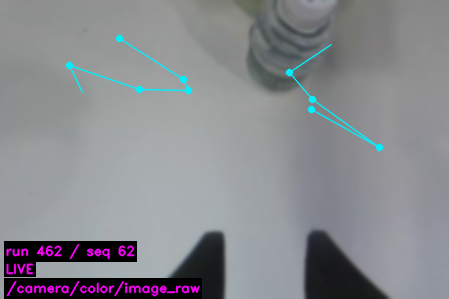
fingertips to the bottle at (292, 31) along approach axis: 170 millimetres
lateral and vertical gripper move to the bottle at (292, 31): 18 millimetres right; 59 millimetres up
